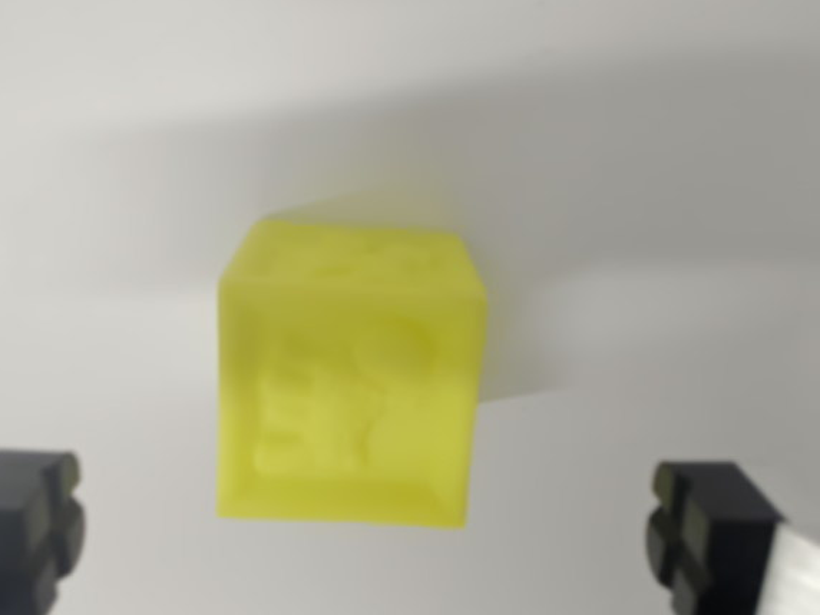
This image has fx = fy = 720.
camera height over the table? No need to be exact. 188 mm
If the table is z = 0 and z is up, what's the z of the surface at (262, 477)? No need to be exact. 51 mm
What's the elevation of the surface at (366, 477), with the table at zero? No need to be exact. 50 mm
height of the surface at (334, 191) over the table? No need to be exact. 0 mm
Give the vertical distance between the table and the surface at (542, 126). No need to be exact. 0 mm
